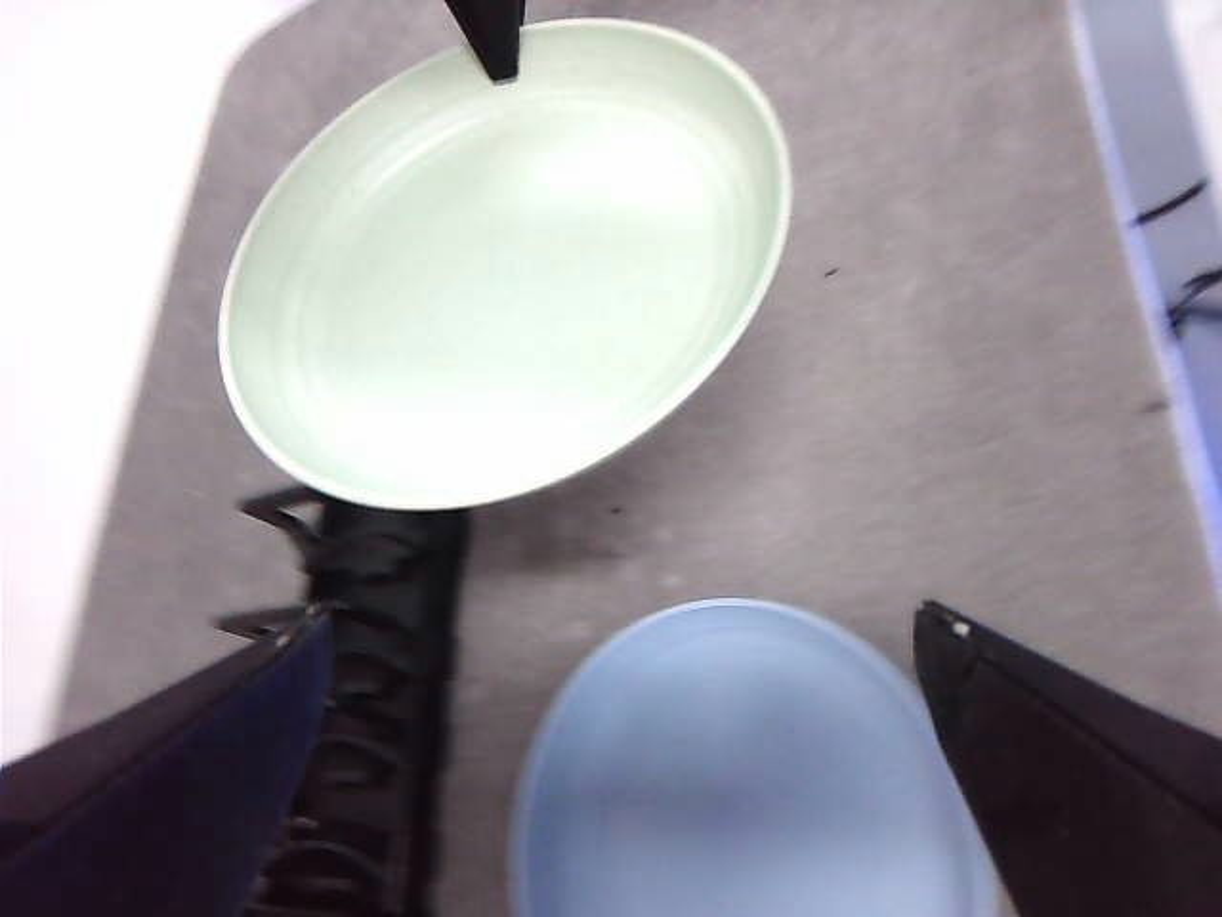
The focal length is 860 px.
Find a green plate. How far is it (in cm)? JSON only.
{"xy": [489, 277], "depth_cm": 32.6}
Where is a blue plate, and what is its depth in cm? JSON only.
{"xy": [736, 763], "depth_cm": 36.9}
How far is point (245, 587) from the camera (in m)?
0.606
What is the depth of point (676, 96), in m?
0.311
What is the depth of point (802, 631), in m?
0.355
